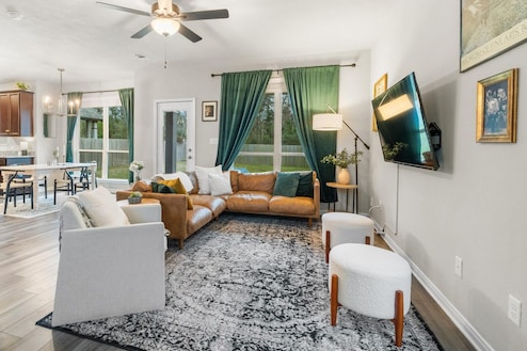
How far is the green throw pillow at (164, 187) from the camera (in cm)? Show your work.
Edges: (151, 188), (175, 190)
True span ~ 27.7 cm
Span in pixels = sqrt((175 - 151)**2 + (190 - 188)**2) = 24 px
Focal length ~ 280 px
Distance = focal length * true span / span in pixels = 280 * 27.7 / 24 = 323.2 cm
